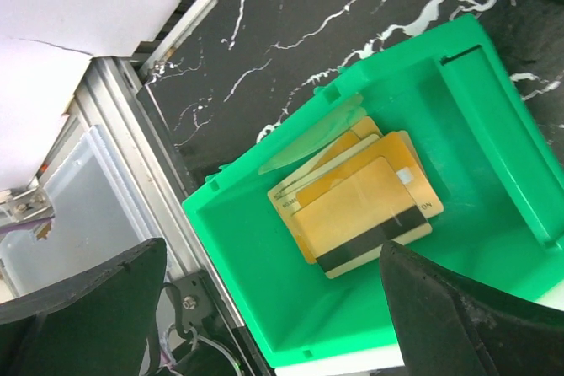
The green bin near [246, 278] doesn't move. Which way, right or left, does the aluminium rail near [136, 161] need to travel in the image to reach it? right
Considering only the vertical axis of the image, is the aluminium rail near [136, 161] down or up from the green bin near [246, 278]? up
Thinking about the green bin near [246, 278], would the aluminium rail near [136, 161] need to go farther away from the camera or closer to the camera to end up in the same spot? closer
